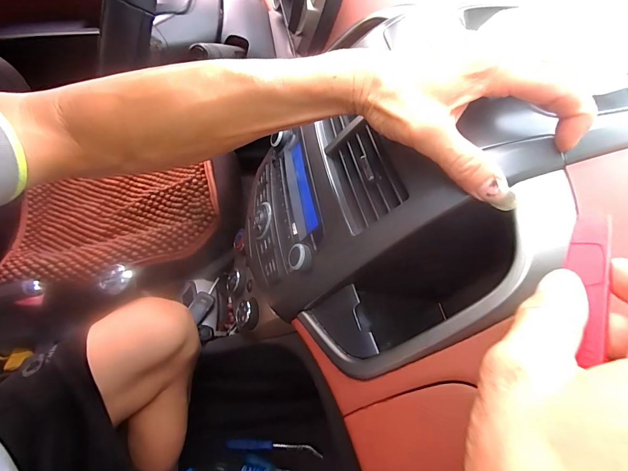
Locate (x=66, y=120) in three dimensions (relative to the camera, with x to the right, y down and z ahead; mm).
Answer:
(-181, -84, 241)

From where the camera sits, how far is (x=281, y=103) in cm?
25.7

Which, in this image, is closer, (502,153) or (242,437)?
(502,153)

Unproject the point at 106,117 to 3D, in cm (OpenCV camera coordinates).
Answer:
(-15.5, -8.8, 24.7)

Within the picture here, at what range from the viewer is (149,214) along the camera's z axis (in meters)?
0.70

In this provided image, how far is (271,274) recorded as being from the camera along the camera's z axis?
38.1 cm

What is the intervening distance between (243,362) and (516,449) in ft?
1.69

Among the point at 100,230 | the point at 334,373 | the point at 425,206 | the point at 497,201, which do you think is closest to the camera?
the point at 497,201

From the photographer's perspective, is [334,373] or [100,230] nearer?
[334,373]

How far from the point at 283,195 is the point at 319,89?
16.4 centimetres

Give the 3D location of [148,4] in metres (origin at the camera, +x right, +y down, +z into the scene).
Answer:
(-0.175, -0.245, 0.353)

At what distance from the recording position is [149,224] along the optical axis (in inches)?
27.43

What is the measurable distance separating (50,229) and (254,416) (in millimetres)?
602

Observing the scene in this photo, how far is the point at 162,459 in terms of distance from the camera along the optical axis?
0.49 m

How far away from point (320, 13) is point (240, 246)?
0.34 m

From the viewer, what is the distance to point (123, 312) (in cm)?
44.4

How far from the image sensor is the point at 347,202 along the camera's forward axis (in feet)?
1.05

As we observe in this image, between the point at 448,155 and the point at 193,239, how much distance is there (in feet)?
1.70

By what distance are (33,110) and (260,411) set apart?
66.5cm

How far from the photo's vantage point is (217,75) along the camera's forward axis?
25.1 cm

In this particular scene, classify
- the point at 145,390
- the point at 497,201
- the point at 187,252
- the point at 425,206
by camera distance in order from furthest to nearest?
the point at 187,252, the point at 145,390, the point at 425,206, the point at 497,201

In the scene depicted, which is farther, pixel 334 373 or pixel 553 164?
pixel 334 373

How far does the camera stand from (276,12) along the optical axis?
56.0 centimetres
